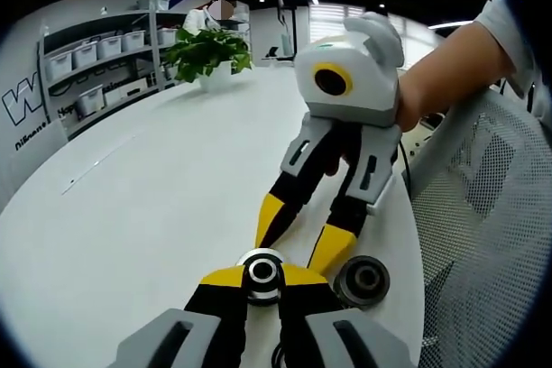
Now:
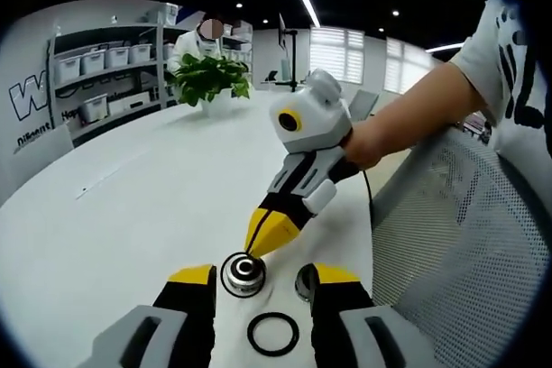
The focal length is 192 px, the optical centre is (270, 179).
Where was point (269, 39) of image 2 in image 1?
[267, 17]
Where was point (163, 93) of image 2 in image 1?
[161, 77]
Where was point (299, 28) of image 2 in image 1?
[297, 5]
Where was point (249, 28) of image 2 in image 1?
[245, 8]
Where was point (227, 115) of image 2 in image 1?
[228, 90]
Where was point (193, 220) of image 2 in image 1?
[191, 206]
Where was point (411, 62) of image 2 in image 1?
[414, 39]
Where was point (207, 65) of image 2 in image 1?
[203, 38]
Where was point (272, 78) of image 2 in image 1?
[273, 54]
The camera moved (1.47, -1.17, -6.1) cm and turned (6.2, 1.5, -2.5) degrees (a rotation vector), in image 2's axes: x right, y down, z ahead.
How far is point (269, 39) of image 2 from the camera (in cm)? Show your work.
Same point in image 1: (267, 17)
Lens distortion: too large to triangulate
Depth ≈ 417.4 cm
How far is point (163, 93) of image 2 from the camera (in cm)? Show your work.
Same point in image 1: (161, 77)
Lens distortion: too large to triangulate
Depth ≈ 205.0 cm
